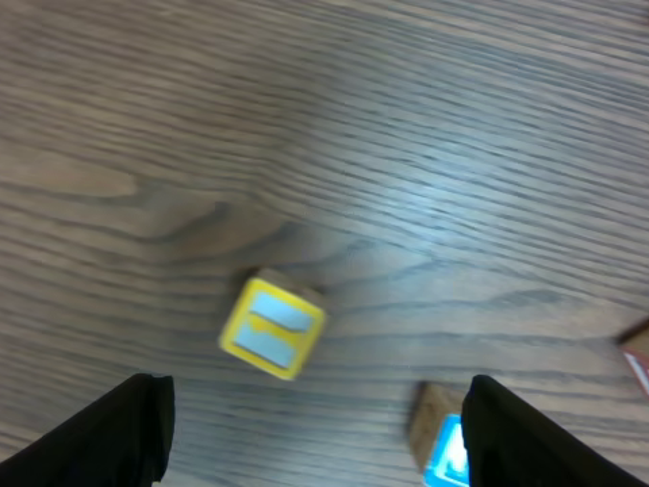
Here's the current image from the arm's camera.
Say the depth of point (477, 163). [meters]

0.190 m

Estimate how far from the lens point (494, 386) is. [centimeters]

8.5 cm

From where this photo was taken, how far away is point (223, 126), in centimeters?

18.6 cm

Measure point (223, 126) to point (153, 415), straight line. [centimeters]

13.2 cm

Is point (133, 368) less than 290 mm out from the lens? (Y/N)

Y

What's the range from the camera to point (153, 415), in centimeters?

8.6 cm

